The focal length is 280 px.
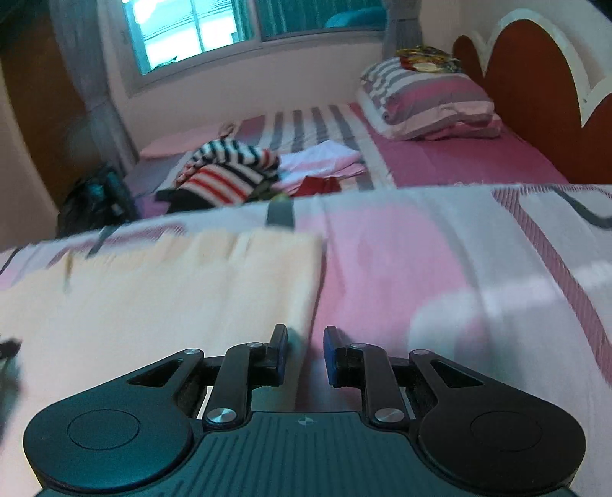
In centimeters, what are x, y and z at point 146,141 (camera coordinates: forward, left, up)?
(150.4, 104.0, 80.1)

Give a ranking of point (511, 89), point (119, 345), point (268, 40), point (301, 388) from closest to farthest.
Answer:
point (301, 388) → point (119, 345) → point (511, 89) → point (268, 40)

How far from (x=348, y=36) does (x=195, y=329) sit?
171.0 cm

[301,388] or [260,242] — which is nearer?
[301,388]

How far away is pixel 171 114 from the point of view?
4.680 feet

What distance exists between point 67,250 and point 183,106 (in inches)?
59.66

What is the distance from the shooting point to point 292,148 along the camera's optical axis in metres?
1.043

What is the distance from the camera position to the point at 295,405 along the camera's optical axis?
0.126 m

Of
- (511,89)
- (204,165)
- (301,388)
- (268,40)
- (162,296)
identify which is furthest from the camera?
(268,40)

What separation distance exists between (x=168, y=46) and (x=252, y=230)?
1.864m

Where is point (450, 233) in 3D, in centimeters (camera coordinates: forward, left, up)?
(21.0, -11.7, 2.6)

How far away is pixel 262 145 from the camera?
1129 mm

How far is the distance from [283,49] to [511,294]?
1.666 meters

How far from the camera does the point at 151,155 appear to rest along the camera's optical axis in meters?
1.311

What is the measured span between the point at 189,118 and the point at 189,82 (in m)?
0.237

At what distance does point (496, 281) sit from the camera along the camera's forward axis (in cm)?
16.9

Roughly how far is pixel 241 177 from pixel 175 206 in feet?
0.685

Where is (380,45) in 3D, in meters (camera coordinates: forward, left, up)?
(1.224, -0.415, 1.248)

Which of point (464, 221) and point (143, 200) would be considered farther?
point (143, 200)

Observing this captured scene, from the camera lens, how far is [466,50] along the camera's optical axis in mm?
1020

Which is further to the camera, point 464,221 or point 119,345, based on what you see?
point 464,221

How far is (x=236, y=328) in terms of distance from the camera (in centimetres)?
17.1

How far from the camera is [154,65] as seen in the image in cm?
130.2
